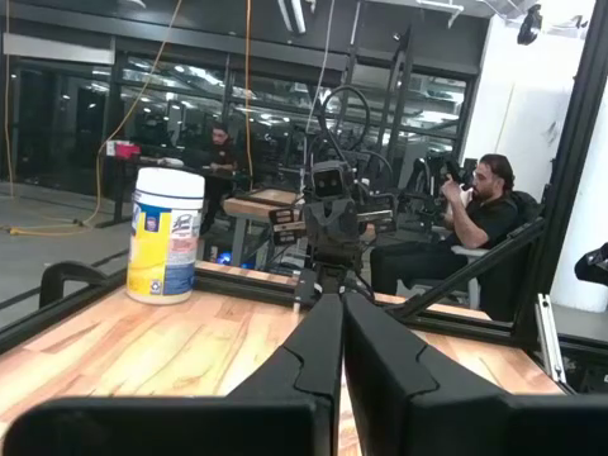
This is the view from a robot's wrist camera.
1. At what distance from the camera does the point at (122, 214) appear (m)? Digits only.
4.79
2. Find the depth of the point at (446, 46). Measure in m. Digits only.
4.47
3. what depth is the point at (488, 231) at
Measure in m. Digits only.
2.33
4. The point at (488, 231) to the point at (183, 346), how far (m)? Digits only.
2.16
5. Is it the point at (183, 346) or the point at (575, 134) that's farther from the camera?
point at (575, 134)
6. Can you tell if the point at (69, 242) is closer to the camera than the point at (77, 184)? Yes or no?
Yes
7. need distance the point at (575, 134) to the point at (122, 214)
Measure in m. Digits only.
4.86
